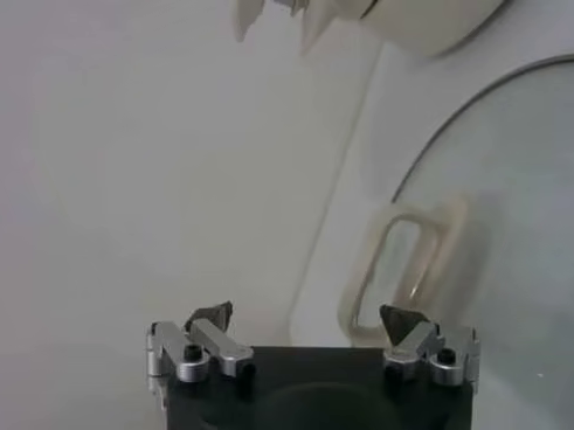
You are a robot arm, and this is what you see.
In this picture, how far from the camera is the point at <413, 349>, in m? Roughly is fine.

Roughly 0.16 meters

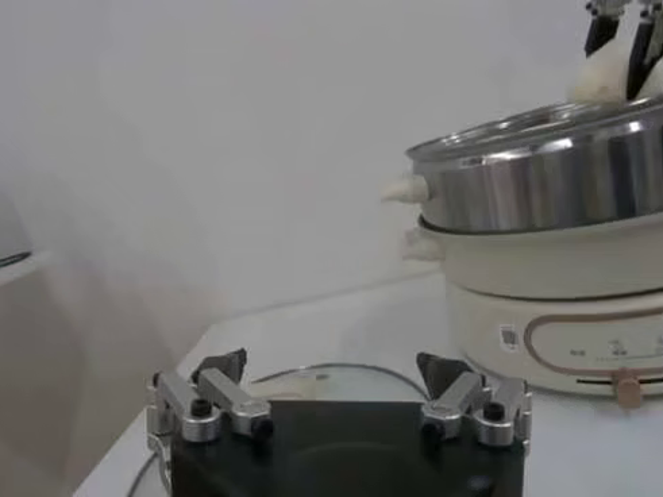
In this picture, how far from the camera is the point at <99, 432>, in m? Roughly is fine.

Roughly 0.94 meters

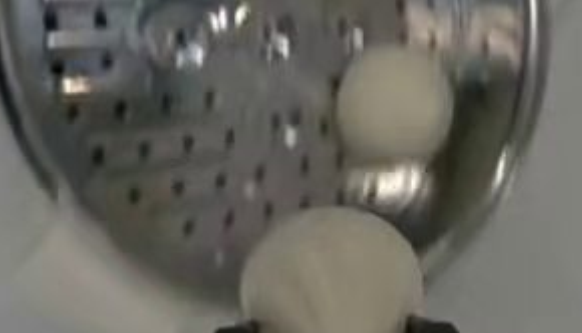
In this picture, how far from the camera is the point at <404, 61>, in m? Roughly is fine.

Roughly 0.38 meters

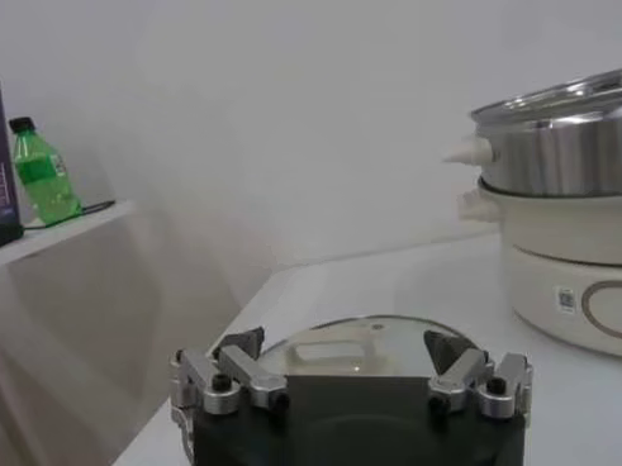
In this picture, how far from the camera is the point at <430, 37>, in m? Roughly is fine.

Roughly 0.64 meters

